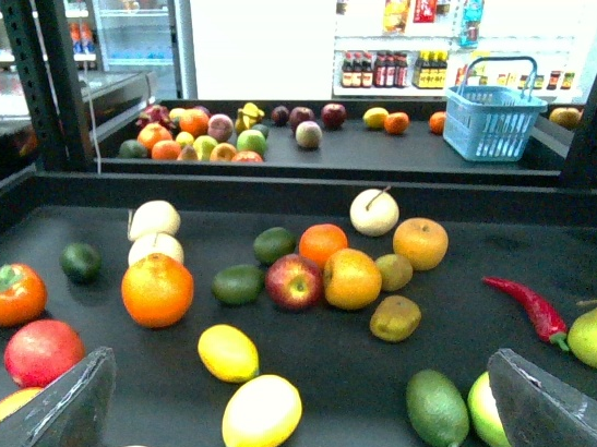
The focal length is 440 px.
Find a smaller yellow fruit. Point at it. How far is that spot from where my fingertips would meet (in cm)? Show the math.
Where the fingertips would meet: at (296, 364), depth ≈ 10.0 cm
Smaller yellow fruit: at (227, 351), depth ≈ 51.8 cm
Forward = object depth − fingertip depth = 51.8 − 10.0 = 41.8 cm
Right of the fingertips ≈ -4.9 cm
Down from the fingertips ≈ 7.8 cm
Distance = √(forward² + right² + down²) = √(41.8² + (-4.9)² + 7.8²) = 42.8 cm
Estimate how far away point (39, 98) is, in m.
1.131
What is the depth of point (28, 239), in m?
0.857
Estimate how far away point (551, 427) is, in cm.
8.1
